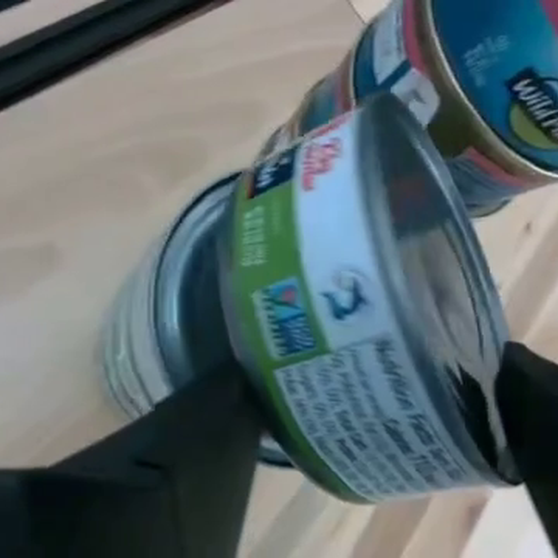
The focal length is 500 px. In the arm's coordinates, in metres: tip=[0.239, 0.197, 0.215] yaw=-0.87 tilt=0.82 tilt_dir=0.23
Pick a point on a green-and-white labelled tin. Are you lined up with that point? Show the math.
Green-and-white labelled tin: at (360, 357)
Going straight down, the gripper lands at: (379, 371)
Offset right in the picture ~ -0.019 m
Offset up in the picture ~ -0.004 m
Picture right, in the arm's axes = (cos(yaw), sin(yaw)) = (cos(-0.87), sin(-0.87)) = (0.645, -0.764)
Picture up, in the arm's axes = (-sin(yaw), cos(yaw)) = (0.764, 0.645)
Move = offset right * picture right + offset up * picture up = -0.019 * (0.645, -0.764) + (-0.004) * (0.764, 0.645) = (-0.015, 0.012) m
Goal = tip + move = (0.239, 0.197) + (-0.015, 0.012) = (0.224, 0.209) m
Length of the move = sqrt((-0.015)**2 + 0.012**2) = 0.019 m
Lined up (within 0.02 m)? 0.019 < 0.02, so yes
